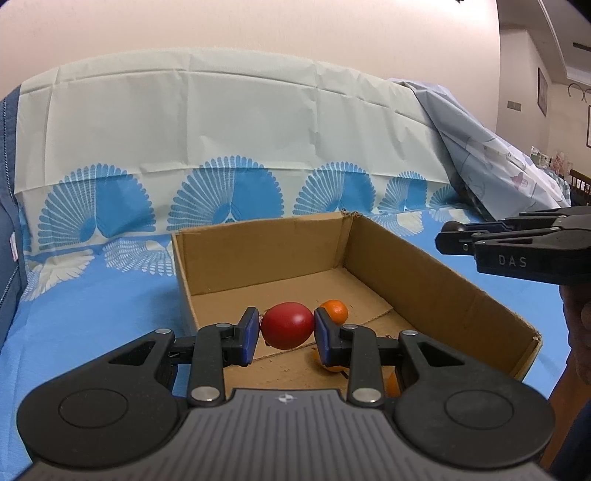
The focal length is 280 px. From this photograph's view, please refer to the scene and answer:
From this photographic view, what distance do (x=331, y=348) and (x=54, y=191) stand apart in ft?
1.903

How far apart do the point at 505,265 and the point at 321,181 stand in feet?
1.958

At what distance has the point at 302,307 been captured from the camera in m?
0.152

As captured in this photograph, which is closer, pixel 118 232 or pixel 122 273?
pixel 122 273

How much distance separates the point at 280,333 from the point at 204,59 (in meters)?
0.597

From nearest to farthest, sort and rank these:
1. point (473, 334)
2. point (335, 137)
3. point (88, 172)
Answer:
point (473, 334) → point (88, 172) → point (335, 137)

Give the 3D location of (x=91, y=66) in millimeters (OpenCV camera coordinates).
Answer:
(-410, -380, 367)

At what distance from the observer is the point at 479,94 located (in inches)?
47.25

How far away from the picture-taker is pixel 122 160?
0.459 m

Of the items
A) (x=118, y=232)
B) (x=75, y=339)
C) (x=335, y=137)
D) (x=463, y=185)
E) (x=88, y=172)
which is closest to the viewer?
(x=75, y=339)

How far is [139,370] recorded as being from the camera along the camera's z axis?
6.4 centimetres

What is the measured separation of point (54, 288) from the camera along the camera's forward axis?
35.9cm

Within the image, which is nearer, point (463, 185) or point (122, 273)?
point (122, 273)

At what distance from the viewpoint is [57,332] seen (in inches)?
11.17

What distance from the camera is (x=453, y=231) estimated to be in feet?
0.688

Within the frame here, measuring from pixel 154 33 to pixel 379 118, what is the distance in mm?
691

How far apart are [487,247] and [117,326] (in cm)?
42.8

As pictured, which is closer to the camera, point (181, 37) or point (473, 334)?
point (473, 334)

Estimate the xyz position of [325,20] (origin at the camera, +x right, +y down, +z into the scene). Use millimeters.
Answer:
(126, -746, 672)

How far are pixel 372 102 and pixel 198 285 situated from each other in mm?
703

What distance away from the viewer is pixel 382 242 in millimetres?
392

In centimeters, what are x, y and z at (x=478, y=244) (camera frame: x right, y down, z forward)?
(12.3, -0.3, 14.7)

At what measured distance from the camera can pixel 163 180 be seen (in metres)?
0.510
